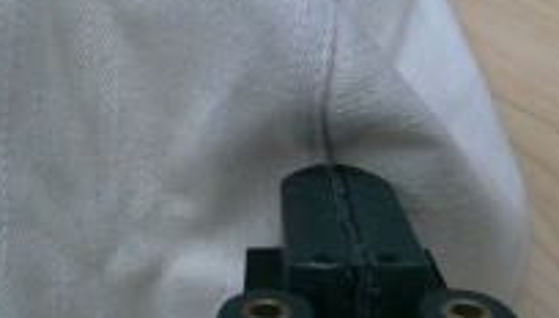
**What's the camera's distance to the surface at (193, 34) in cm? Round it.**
10

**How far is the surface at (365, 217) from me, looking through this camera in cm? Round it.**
9

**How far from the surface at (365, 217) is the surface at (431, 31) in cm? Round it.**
13

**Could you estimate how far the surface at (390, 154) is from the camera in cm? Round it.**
11

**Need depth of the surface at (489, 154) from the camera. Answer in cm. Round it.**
17

